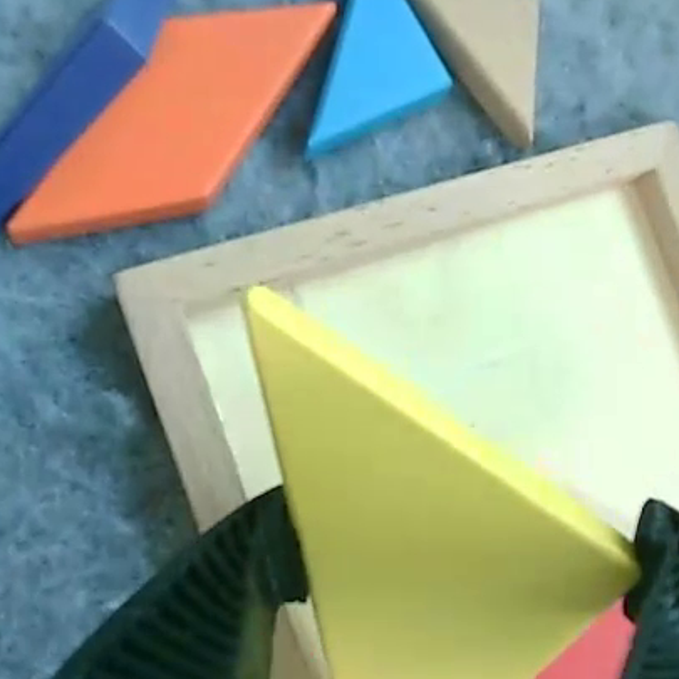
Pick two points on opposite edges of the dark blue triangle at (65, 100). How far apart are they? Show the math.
Actual span: about 1.0 cm
Opposite edges: (40, 82), (92, 121)
Apparent span = sqrt((92 - 40)^2 + (121 - 82)^2) = 65 px
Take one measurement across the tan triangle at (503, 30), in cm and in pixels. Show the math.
Actual span: about 2.3 cm
Opposite edges: (447, 63), (538, 10)
Apparent span = sqrt((538 - 447)^2 + (63 - 10)^2) = 105 px
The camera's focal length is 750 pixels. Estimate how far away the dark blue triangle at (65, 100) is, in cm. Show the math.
Distance = focal length * actual span / apparent span = 750 * 1.0 / 65 = 11.5 cm
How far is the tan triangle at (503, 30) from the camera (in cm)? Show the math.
Distance = focal length * actual span / apparent span = 750 * 2.3 / 105 = 16.4 cm
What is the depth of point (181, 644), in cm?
8.8
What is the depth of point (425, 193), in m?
0.149
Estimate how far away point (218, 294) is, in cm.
13.6
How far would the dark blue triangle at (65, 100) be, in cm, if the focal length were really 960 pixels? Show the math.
Distance = focal length * actual span / apparent span = 960 * 1.0 / 65 = 14.8 cm
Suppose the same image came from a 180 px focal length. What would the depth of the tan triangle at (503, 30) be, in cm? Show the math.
Distance = focal length * actual span / apparent span = 180 * 2.3 / 105 = 3.9 cm
